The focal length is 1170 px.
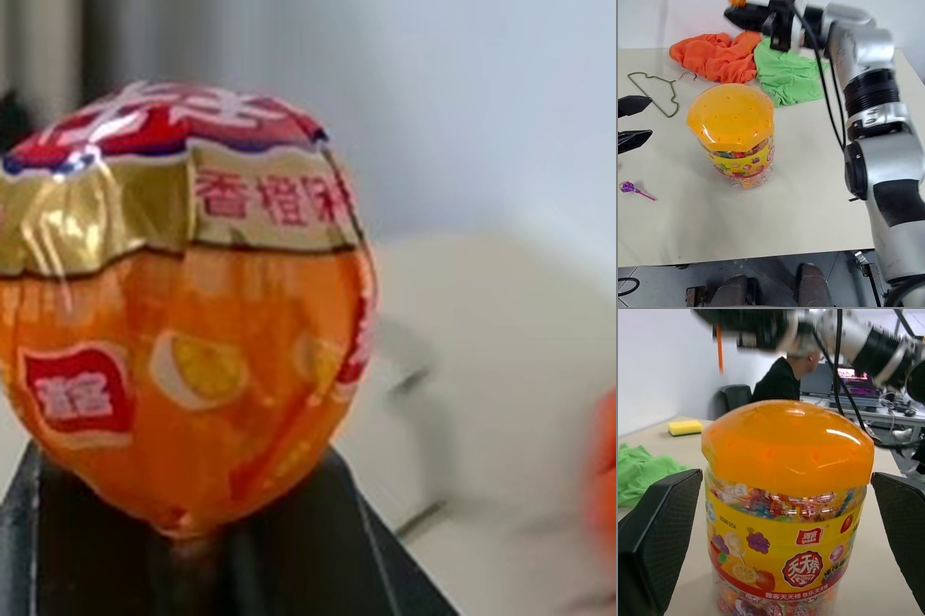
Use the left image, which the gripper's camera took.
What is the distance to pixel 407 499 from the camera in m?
0.53

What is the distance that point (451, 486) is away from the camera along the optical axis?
546 mm

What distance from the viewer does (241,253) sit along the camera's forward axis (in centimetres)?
6.7

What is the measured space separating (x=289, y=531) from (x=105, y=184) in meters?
0.02

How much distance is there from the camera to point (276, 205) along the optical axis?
71mm

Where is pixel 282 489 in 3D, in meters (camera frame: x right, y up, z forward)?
(-0.002, -0.011, 0.073)

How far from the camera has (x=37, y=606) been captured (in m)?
0.06

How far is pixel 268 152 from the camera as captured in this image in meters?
0.07

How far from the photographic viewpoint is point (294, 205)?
7.1cm

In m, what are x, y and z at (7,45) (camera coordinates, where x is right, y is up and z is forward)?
(-0.268, 0.236, 1.019)

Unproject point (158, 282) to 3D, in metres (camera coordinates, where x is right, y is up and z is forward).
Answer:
(-0.008, 0.001, 0.065)

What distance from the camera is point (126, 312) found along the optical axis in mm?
65

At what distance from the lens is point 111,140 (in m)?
0.07

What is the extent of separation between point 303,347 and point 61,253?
0.050 feet
